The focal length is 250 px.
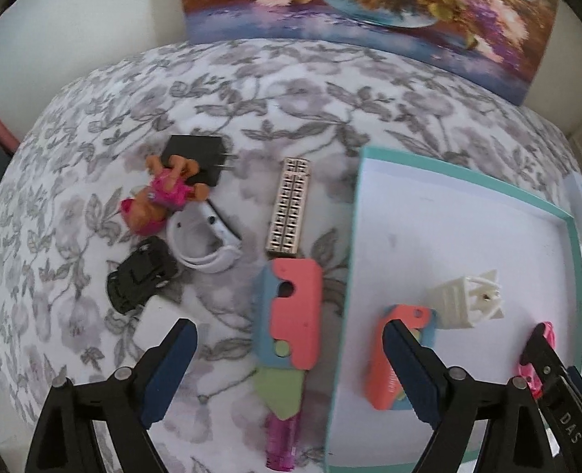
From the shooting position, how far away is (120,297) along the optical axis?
15.8 centimetres

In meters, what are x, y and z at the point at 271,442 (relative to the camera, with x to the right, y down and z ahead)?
(-0.013, 0.137, 0.125)

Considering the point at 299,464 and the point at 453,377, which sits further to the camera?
the point at 299,464

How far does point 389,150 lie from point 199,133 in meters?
0.182

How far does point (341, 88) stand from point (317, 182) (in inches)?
5.45

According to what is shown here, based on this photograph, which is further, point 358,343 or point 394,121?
point 394,121

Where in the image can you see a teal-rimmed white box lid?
(574, 258)

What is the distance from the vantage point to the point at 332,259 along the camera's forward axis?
0.585 ft

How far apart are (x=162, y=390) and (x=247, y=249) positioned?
4.93 inches

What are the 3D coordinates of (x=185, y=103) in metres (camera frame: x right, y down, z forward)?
(-0.126, -0.163, 0.253)

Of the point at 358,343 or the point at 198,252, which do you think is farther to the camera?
the point at 198,252

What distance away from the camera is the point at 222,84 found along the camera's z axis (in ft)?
0.857

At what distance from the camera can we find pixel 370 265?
173 mm

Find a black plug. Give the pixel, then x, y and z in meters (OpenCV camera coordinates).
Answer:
(196, 157), at (-0.077, -0.066, 0.187)

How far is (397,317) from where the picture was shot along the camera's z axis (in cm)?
13.8

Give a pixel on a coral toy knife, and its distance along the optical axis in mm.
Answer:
(289, 328), 142 mm

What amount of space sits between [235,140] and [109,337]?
21.4cm

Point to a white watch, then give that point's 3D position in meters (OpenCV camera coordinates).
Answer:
[204, 238], at (-0.068, 0.001, 0.189)

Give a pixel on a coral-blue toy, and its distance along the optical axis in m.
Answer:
[378,375], 0.128 m

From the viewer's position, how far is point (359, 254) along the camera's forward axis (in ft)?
0.577

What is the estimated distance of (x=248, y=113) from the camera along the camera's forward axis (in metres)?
0.236

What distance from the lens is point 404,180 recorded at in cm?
19.4

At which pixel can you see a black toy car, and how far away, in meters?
(141, 275), 0.153 meters
